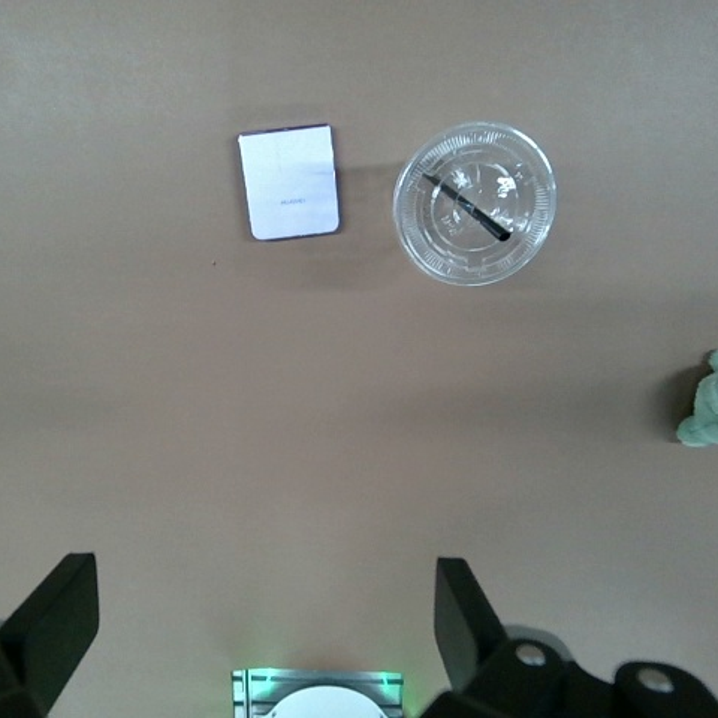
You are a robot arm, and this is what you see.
Gripper-frame vertical error to the phone? In cm, please. A rough figure will do.
=> 17 up
Tell me the distance from the viewpoint to the phone. In cm, please. A rough figure will do. Number only.
=> 47
